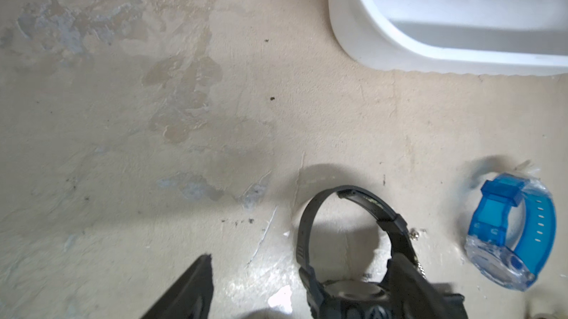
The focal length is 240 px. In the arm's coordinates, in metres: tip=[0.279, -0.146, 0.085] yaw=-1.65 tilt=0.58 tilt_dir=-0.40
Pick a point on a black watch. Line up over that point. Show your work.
Black watch: at (345, 307)
Spot straight below the gripper: (282, 216)
Error right in the image ~ 0.030 m
Error up in the image ~ -0.036 m
Image right, in the arm's axes = (cos(yaw), sin(yaw)) = (cos(-1.65), sin(-1.65)) = (-0.079, -0.997)
Image up, in the arm's axes = (-sin(yaw), cos(yaw)) = (0.997, -0.079)
Move = error right * image right + error up * image up = 0.030 * (-0.079, -0.997) + (-0.036) * (0.997, -0.079) = (-0.038, -0.027) m
Target = tip + move = (0.279, -0.146) + (-0.038, -0.027) = (0.241, -0.173) m
Length of the move = sqrt((-0.038)**2 + (-0.027)**2) = 0.047 m
Lined up before moving (within 0.02 m)? 0.047 >= 0.02, so no
